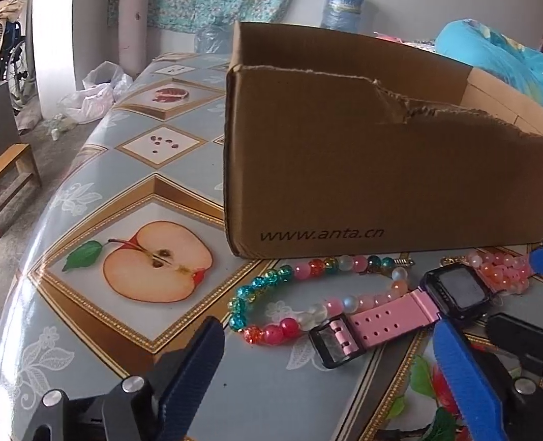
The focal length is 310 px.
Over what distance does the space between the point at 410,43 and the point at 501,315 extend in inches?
38.78

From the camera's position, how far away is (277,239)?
0.181 meters

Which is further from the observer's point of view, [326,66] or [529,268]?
[326,66]

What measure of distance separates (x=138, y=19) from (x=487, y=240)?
211.1 cm

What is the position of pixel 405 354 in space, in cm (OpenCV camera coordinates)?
(7.1, 7.4, 14.8)

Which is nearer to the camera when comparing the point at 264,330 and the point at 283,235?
the point at 264,330

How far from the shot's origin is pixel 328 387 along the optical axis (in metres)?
0.134

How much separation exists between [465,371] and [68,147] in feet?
5.307

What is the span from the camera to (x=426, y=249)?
8.12 inches

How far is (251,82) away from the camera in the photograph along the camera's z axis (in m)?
0.118

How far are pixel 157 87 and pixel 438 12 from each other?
2413 mm

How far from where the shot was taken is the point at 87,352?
134 millimetres

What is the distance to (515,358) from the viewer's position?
139 mm

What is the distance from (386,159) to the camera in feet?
0.493

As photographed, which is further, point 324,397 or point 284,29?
point 284,29

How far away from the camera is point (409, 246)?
0.658ft

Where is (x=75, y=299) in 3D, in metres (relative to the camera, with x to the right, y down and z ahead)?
(-0.119, 0.043, 0.156)

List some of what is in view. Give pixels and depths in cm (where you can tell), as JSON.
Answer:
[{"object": "table", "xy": [122, 307], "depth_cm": 15.8}, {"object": "bead bracelet", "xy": [274, 302]}, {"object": "cardboard box", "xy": [376, 185], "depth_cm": 16.2}]
